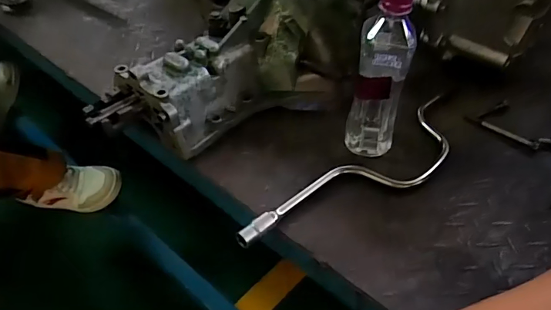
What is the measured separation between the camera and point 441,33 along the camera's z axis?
61.9 centimetres

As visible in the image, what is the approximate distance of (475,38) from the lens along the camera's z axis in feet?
1.977

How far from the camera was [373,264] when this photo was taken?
0.430m

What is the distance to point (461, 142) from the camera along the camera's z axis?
571 millimetres

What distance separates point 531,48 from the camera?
24.88 inches

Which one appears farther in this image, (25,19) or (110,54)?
(25,19)

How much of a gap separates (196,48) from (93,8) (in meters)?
0.375

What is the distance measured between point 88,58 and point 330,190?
17.28 inches

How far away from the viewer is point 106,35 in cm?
74.3

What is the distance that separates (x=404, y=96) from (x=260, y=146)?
223 mm

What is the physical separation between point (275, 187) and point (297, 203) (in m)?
0.043

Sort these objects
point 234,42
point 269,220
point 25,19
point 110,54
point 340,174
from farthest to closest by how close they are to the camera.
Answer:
point 25,19, point 110,54, point 234,42, point 340,174, point 269,220

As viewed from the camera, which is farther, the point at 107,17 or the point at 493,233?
the point at 107,17

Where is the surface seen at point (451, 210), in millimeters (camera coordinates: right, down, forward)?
(202, 63, 497)

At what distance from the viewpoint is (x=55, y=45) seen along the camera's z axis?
2.382 feet

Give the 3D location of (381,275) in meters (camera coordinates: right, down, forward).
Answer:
(0.103, 0.117, 0.420)

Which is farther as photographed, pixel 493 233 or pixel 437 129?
pixel 437 129

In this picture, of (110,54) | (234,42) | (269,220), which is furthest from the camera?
(110,54)

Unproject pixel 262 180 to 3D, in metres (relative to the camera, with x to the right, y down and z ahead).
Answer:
(-0.015, 0.031, 0.520)

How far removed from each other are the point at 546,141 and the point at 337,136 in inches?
10.64

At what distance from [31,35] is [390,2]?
1.954 ft

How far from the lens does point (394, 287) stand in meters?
0.409

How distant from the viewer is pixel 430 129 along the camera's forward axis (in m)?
0.574
